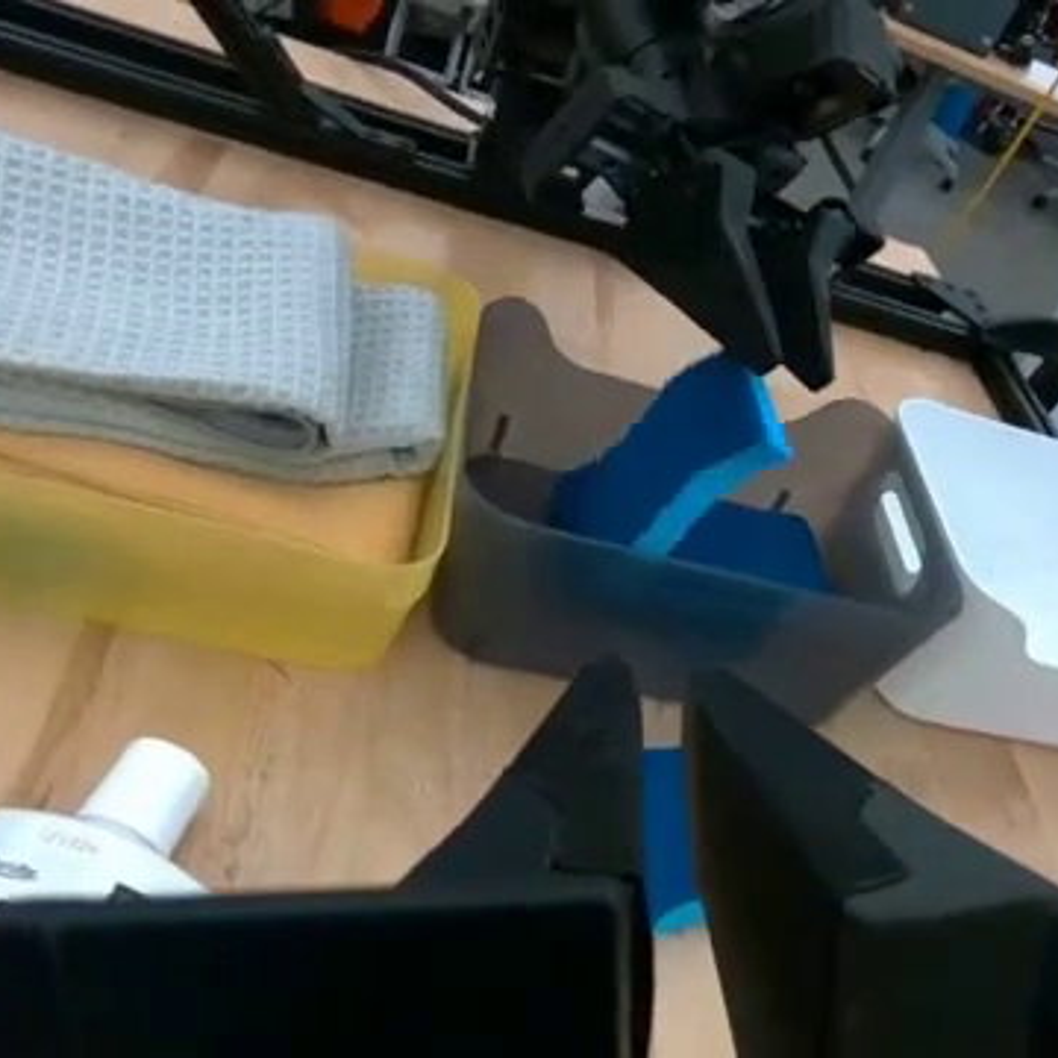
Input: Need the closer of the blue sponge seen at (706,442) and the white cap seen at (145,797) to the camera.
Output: The white cap
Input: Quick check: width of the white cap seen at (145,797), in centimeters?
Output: 2.6 cm
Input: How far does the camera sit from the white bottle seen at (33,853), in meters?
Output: 0.234 m
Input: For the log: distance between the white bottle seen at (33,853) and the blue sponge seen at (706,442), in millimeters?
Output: 240 mm
